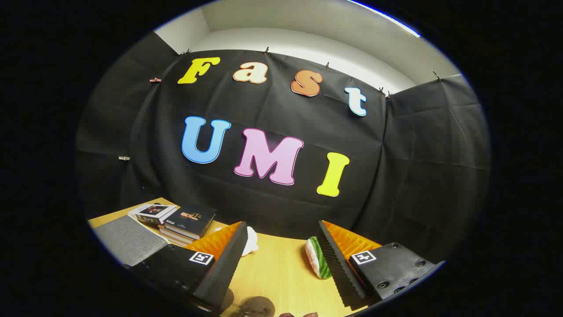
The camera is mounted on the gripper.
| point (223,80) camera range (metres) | 0.740 |
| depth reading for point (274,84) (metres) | 0.792 |
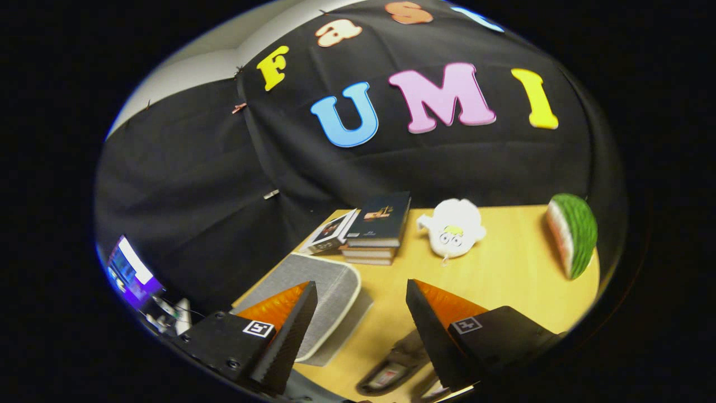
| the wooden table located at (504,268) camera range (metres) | 0.341 |
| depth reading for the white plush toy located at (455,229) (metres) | 0.432 |
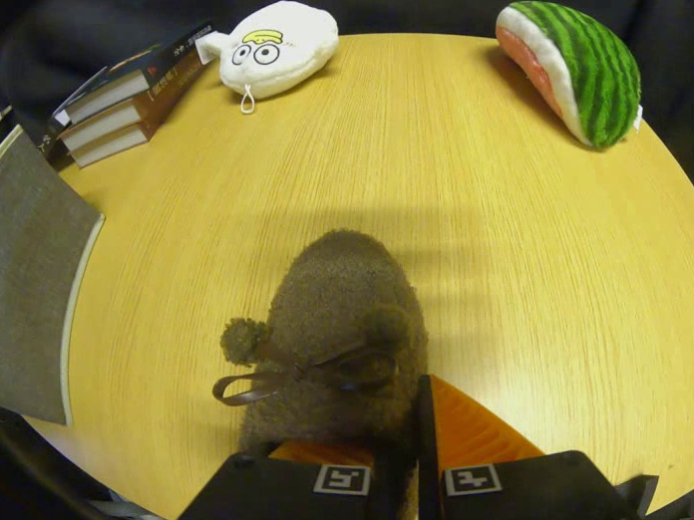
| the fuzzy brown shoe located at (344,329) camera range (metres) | 0.136 |
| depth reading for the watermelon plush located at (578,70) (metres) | 0.199 |
